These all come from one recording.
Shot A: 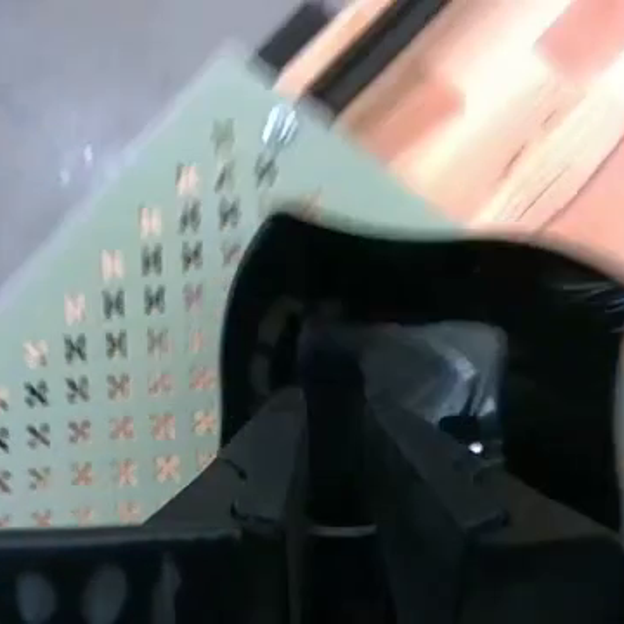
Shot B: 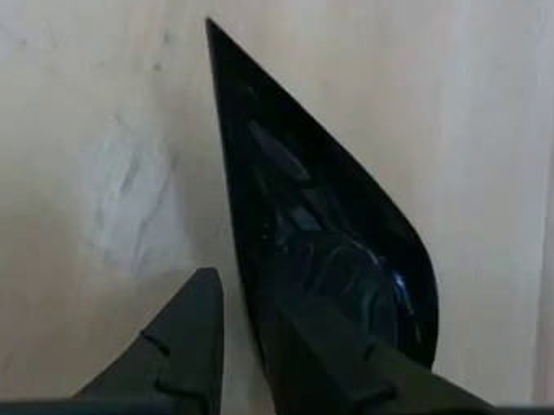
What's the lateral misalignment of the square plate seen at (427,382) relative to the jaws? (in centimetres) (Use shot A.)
Something like 2.1 centimeters right.
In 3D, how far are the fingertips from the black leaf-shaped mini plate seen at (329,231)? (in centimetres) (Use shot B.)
It measures 2.4 centimeters.
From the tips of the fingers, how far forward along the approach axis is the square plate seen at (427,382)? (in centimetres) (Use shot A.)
About 2.1 centimeters.
